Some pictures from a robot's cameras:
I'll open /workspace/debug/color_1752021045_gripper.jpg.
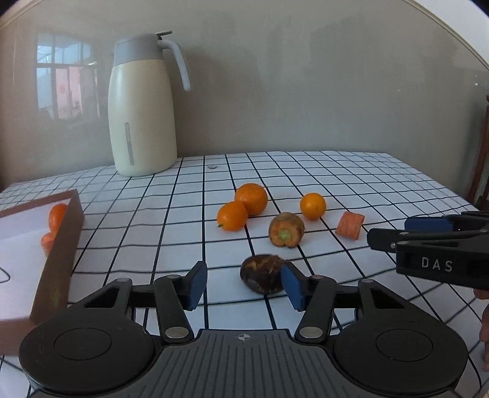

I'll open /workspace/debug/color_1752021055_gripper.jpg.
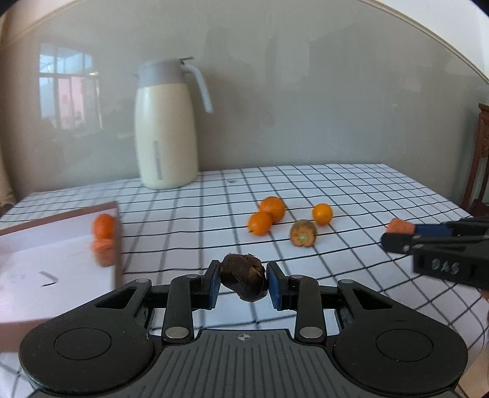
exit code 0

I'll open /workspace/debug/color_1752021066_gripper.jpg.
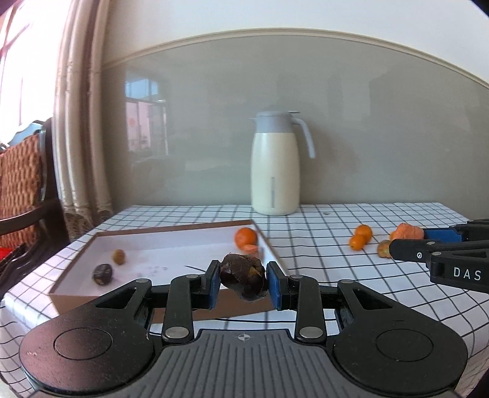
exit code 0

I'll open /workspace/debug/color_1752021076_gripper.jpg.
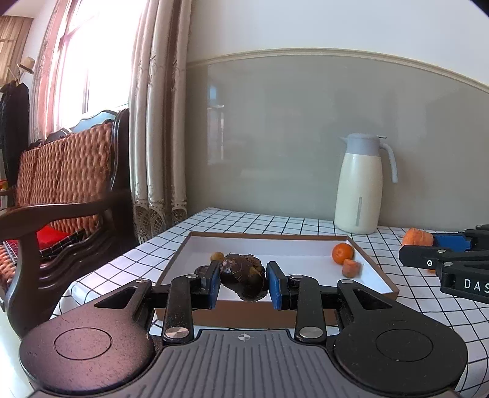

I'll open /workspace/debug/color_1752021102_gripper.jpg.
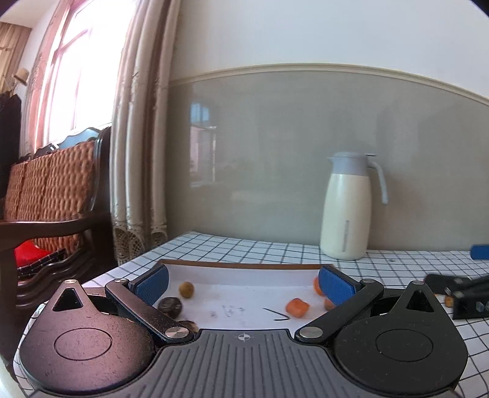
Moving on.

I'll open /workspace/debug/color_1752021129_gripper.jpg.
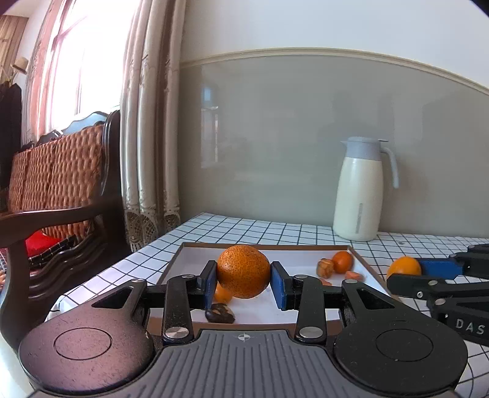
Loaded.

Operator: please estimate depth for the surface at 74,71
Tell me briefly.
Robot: Estimated at 1009 millimetres.
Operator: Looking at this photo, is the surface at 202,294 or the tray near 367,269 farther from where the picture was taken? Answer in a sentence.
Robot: That would be the tray near 367,269.
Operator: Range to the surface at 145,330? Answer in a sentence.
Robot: I'd estimate 59 millimetres.
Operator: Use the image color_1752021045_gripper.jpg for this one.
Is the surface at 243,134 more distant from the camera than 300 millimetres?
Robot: yes
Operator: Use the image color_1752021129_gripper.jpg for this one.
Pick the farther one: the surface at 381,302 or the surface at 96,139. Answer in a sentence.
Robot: My answer is the surface at 96,139.
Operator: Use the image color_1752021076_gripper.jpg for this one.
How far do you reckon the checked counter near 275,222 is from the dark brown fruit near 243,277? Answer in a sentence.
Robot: My estimate is 557 millimetres.
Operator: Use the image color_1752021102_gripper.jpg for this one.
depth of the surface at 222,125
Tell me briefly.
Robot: Depth: 716 millimetres.
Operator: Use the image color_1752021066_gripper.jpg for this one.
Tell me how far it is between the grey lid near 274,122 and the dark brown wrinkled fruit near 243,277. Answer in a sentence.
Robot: It comes to 495 millimetres.
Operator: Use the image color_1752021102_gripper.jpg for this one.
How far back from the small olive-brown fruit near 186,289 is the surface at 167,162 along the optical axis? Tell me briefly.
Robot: Looks like 436 millimetres.
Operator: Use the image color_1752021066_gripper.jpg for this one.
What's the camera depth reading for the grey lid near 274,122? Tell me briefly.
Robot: Roughly 545 millimetres.
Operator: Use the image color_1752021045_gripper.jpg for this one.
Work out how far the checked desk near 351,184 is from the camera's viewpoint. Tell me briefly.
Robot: 369 millimetres or so.
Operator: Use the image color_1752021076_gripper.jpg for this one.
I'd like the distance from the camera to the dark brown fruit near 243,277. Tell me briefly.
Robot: 134 millimetres or so.
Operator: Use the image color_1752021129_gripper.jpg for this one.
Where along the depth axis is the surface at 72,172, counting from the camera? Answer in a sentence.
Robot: The depth is 776 millimetres.
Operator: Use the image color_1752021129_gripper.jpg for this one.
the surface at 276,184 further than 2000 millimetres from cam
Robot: no
